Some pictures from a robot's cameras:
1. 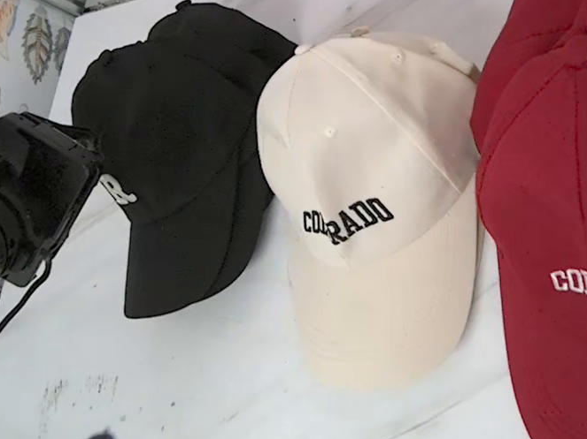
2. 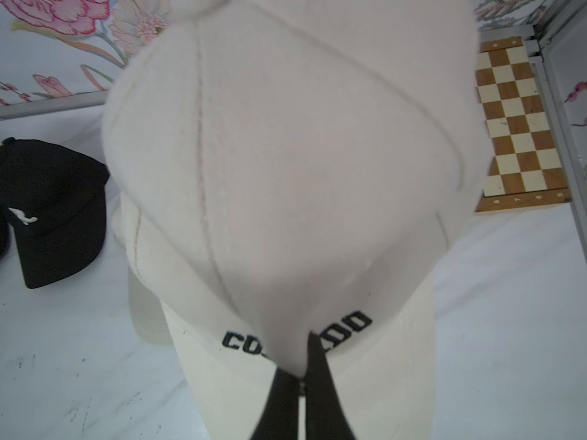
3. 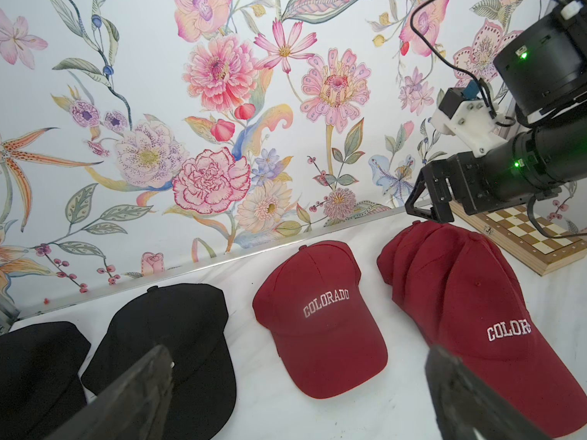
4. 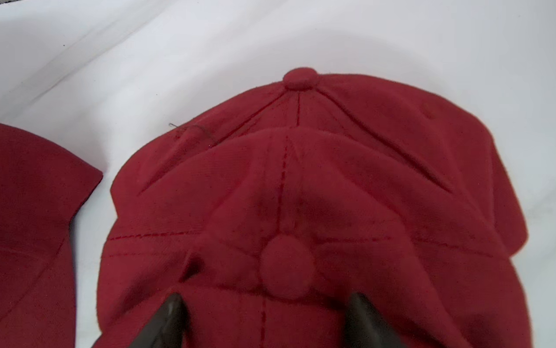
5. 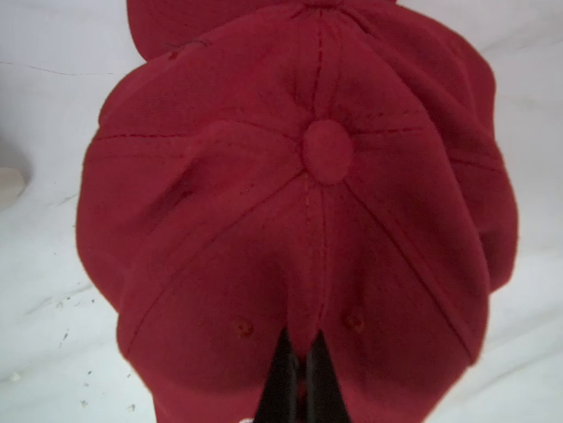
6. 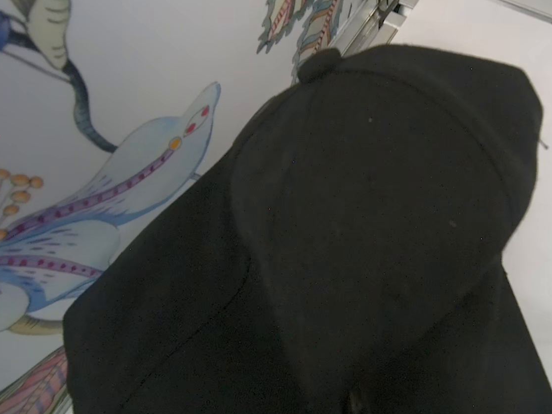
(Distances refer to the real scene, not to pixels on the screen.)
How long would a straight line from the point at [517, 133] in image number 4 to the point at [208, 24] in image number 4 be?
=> The distance from the point at [517, 133] in image number 4 to the point at [208, 24] in image number 4 is 19.4 centimeters.
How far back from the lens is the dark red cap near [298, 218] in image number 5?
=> Measured from the camera, the dark red cap near [298, 218] in image number 5 is 9.1 centimeters away.
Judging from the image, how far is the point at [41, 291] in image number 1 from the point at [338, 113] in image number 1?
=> Straight-line distance, the point at [41, 291] in image number 1 to the point at [338, 113] in image number 1: 53.7 centimeters.
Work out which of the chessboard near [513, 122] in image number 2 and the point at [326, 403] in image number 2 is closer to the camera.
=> Looking at the chessboard near [513, 122] in image number 2 and the point at [326, 403] in image number 2, what sits nearer the lens is the point at [326, 403] in image number 2.
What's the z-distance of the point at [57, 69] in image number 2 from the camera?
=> From where the picture was taken, the point at [57, 69] in image number 2 is about 45.4 centimeters away.
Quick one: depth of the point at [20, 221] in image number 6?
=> The point at [20, 221] in image number 6 lies at roughly 15.3 centimeters from the camera.
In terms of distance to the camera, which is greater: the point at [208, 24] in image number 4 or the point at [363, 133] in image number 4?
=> Comparing the point at [363, 133] in image number 4 and the point at [208, 24] in image number 4, the more distant object is the point at [208, 24] in image number 4.
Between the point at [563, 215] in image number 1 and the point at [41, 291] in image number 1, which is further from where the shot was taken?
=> Between the point at [41, 291] in image number 1 and the point at [563, 215] in image number 1, the object deeper in the scene is the point at [41, 291] in image number 1.
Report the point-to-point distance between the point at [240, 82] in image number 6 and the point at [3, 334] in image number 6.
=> Going straight from the point at [240, 82] in image number 6 to the point at [3, 334] in image number 6 covers 15.8 centimeters.
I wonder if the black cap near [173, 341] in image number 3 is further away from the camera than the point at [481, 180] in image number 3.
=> Yes.
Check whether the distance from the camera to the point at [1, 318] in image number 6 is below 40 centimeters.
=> Yes.
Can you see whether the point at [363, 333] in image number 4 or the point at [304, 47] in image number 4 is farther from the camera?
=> Comparing the point at [304, 47] in image number 4 and the point at [363, 333] in image number 4, the more distant object is the point at [304, 47] in image number 4.
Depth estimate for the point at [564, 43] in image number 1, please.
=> The photo places the point at [564, 43] in image number 1 at a depth of 25.6 centimeters.
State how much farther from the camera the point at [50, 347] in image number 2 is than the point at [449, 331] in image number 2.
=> Relative to the camera, the point at [50, 347] in image number 2 is deeper than the point at [449, 331] in image number 2 by 8.3 centimeters.
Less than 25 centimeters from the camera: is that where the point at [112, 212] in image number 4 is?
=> Yes.
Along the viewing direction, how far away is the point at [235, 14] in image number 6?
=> In camera coordinates, the point at [235, 14] in image number 6 has a depth of 17.7 centimeters.
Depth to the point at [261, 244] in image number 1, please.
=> Looking through the camera, the point at [261, 244] in image number 1 is about 55.6 centimeters away.
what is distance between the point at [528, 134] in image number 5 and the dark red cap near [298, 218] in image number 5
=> A string stretched from the point at [528, 134] in image number 5 to the dark red cap near [298, 218] in image number 5 would measure 15.9 centimeters.
